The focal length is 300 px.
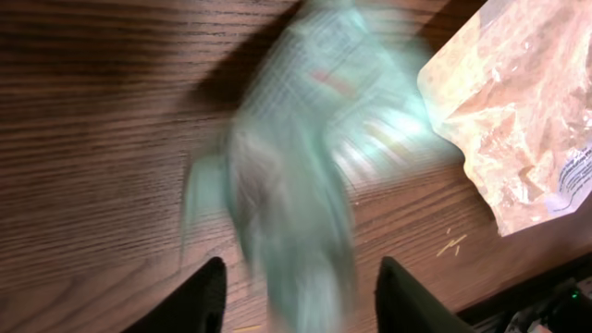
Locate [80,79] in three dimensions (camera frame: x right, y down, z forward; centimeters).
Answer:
(-8.3, -3.4, 11.4)

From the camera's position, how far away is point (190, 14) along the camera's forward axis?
0.118 metres

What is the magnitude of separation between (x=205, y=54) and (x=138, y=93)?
33 millimetres

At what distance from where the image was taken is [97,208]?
0.139m

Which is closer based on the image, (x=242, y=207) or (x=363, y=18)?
(x=363, y=18)

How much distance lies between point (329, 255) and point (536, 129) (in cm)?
15.9

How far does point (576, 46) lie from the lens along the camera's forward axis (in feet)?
0.557

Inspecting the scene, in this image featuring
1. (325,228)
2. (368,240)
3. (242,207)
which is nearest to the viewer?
(242,207)

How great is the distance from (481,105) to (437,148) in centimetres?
4.2

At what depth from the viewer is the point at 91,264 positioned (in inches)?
5.94

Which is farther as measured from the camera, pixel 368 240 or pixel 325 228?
pixel 368 240

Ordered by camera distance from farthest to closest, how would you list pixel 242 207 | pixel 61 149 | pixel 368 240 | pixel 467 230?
pixel 467 230 > pixel 368 240 > pixel 242 207 > pixel 61 149

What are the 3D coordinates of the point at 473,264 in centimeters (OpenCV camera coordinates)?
(18.2, 10.0, 30.8)

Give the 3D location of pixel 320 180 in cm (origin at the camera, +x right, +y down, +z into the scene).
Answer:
(1.4, 0.8, 18.0)

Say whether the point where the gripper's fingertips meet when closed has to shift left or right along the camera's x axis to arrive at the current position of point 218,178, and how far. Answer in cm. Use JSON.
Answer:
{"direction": "left", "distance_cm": 4.0}

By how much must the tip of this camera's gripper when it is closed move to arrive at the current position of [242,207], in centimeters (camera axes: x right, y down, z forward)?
(-2.9, -1.1, 7.3)

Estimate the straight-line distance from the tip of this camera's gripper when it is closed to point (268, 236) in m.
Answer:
0.091

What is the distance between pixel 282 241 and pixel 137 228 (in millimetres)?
85

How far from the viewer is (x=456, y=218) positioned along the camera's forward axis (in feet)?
0.847

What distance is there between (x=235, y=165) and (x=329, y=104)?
5.9cm

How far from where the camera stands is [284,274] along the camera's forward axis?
209mm

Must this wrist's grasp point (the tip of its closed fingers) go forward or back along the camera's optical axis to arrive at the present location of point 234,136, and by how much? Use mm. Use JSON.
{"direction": "forward", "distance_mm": 53}

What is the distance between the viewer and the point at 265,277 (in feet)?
0.665

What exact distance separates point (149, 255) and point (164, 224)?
0.070ft

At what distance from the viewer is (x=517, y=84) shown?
0.566 ft

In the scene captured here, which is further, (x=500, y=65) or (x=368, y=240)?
(x=368, y=240)

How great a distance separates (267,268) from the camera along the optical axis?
19.8 centimetres
